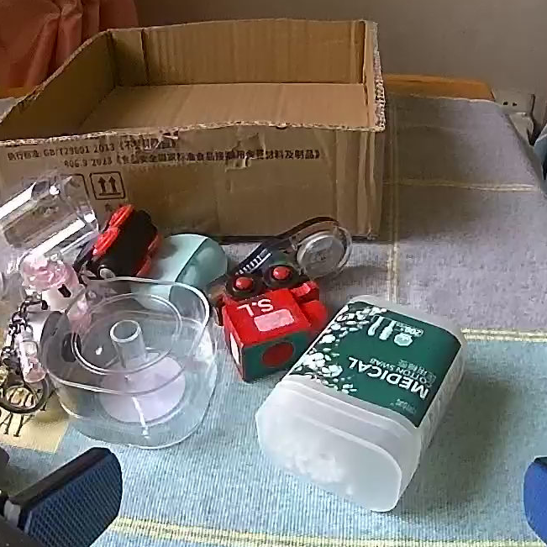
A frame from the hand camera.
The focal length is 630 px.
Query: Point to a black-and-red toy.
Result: x=123, y=241
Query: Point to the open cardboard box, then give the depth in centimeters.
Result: x=195, y=165, 34.5 cm
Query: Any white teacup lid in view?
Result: Nope
